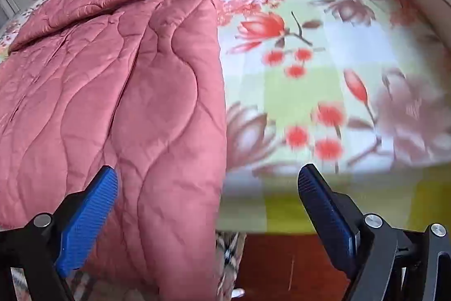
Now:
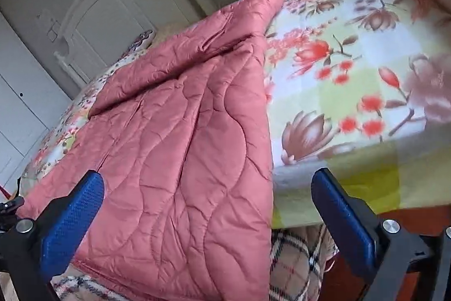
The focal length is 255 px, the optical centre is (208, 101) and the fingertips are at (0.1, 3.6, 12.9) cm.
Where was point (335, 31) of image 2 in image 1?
[295, 8]
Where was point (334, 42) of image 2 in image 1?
[291, 21]
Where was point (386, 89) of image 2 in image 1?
[350, 100]
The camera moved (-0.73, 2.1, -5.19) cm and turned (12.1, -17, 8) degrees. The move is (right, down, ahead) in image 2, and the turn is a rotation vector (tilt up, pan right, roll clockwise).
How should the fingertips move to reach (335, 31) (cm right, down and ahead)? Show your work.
Match in image 1: (295, 8)
Lens distortion: too large to triangulate
Depth by eye ≈ 26.7 cm
Right of the camera ≈ 15.1 cm
Down from the camera ≈ -8.3 cm
From the fingertips = (right, down, depth) - fingertips = (15.1, -8.3, 26.7) - (0.1, 3.6, 12.9) = (15.0, -11.9, 13.8) cm
Between the fingers? no
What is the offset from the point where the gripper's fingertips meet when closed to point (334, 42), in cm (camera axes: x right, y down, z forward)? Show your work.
Match in image 1: (291, 21)
Lens distortion: too large to triangulate
Depth by eye ≈ 25.3 cm
Right of the camera ≈ 14.0 cm
Down from the camera ≈ -6.5 cm
From the fingertips = (right, down, depth) - fingertips = (14.0, -6.5, 25.3) - (0.1, 3.6, 12.9) = (13.9, -10.1, 12.4) cm
Between the fingers? no
